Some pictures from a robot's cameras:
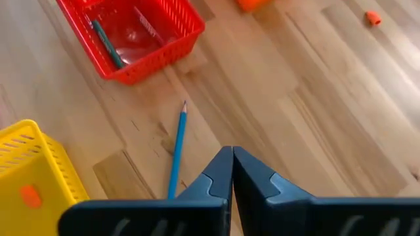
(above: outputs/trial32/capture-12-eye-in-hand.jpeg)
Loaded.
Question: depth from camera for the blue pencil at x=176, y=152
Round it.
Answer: Depth: 23 cm.

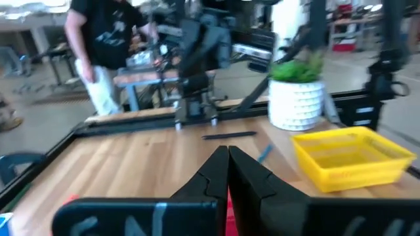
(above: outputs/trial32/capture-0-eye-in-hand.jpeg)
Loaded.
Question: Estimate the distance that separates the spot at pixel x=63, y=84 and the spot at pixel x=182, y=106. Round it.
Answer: Straight line: 549 cm.

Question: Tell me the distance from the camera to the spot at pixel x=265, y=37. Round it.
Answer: Its depth is about 28 cm.

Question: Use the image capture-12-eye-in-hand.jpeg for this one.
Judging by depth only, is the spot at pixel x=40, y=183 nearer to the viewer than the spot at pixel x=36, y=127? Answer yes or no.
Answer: No

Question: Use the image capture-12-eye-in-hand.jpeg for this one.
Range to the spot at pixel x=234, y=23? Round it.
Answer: That's 28 cm.

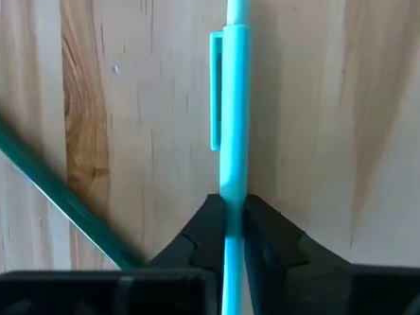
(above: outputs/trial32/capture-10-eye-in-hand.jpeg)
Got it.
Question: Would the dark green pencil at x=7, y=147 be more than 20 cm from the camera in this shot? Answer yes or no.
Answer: No

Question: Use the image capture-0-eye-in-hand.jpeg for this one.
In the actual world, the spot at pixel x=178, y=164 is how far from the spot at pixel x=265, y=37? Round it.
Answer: Looks like 31 cm.

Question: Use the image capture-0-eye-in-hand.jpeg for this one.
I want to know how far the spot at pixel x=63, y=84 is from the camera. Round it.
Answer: Approximately 496 cm.

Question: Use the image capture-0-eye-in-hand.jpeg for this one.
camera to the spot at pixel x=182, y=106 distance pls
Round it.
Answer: Its depth is about 71 cm.

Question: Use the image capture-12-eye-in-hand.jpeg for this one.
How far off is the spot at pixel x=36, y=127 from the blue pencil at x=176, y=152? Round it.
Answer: 12 cm or so.

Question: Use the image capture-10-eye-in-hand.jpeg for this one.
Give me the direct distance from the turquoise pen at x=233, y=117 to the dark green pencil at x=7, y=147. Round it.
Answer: About 8 cm.

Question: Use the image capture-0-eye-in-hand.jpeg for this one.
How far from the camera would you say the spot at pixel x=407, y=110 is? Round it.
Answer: Close to 230 cm.

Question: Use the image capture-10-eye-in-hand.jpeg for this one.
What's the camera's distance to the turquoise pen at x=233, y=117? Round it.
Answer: About 9 cm.

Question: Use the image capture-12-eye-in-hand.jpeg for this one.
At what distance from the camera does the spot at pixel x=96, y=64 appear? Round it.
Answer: Maybe 19 cm.

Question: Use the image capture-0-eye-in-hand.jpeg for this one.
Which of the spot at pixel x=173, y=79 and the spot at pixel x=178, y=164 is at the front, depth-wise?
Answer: the spot at pixel x=178, y=164

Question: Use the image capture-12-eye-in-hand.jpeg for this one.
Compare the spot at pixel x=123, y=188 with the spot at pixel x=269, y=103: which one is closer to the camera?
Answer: The spot at pixel x=123, y=188, by the look of it.

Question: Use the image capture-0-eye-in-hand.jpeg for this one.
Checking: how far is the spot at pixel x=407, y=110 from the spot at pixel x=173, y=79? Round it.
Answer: I get 254 cm.

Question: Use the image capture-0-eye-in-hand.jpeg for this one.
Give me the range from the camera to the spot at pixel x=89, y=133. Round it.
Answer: About 63 cm.

